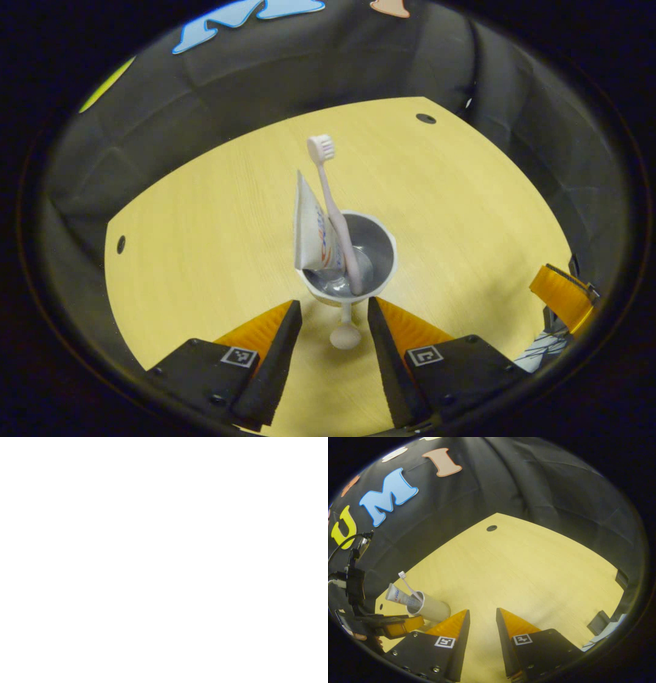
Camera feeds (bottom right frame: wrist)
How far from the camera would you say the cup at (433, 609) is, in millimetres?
238
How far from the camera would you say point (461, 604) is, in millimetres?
321
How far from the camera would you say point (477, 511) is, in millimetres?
583
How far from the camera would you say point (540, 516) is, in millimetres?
572
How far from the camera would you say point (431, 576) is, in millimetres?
461
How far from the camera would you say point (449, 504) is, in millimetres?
476
